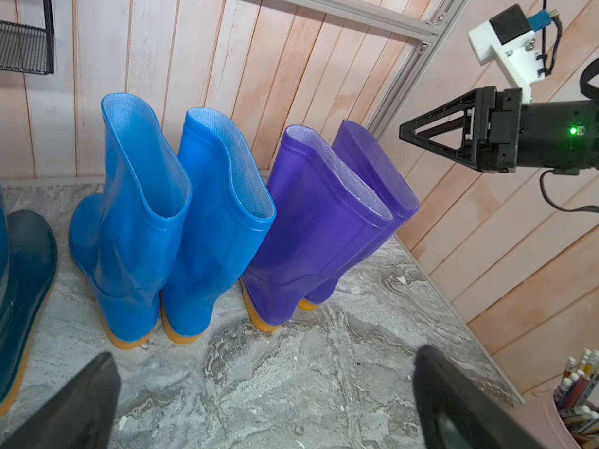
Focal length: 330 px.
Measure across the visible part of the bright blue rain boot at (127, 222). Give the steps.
Real span ≈ 23.9 cm
Endpoints: (103, 318), (155, 116)
Span in the image = √((155 − 103)² + (318 − 116)²) = 209 px
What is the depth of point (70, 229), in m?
0.475
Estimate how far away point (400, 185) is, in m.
0.402
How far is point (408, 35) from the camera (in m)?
0.694
